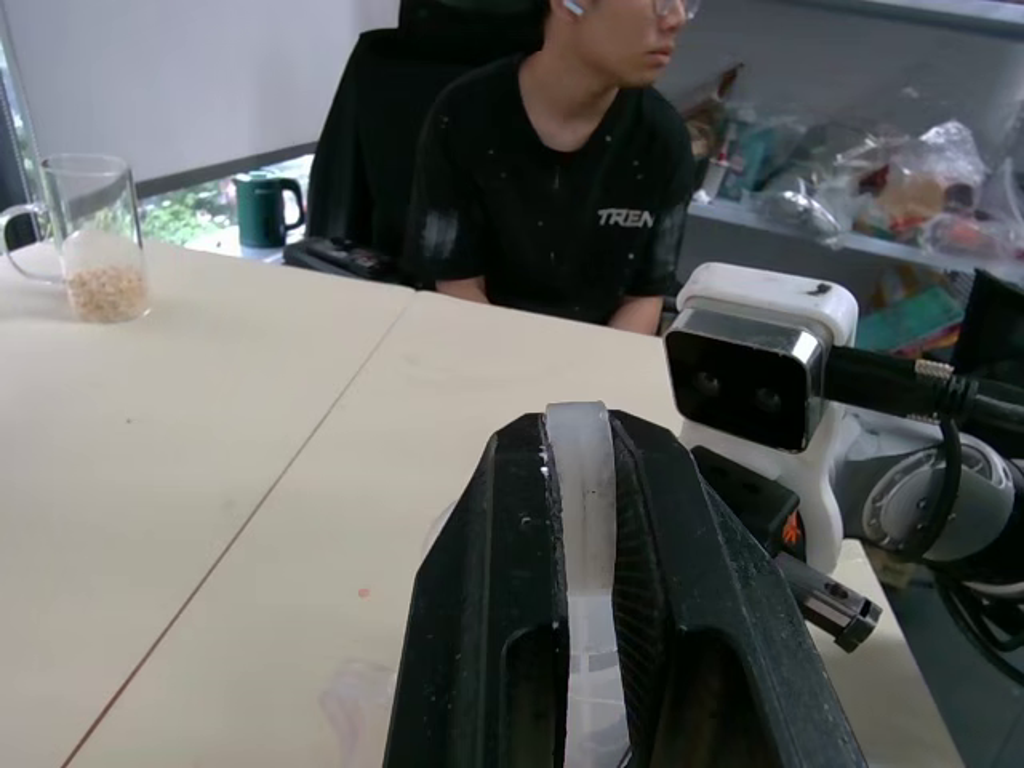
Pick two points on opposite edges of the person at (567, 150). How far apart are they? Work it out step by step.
Physical size ≈ 41.0 cm
Opposite edges: (423, 126), (694, 172)
Apparent size = √((694 - 423)² + (172 - 126)²) = 275 px
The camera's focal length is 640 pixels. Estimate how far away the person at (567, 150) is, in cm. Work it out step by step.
Distance from the camera = focal length × physical size / apparent size = 640 × 41.0 / 275 = 95.4 cm
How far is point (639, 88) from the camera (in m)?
0.89
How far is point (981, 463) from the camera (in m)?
0.25
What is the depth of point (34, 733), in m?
0.24
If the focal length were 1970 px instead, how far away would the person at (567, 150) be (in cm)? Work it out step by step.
Distance from the camera = focal length × physical size / apparent size = 1970 × 41.0 / 275 = 293.7 cm
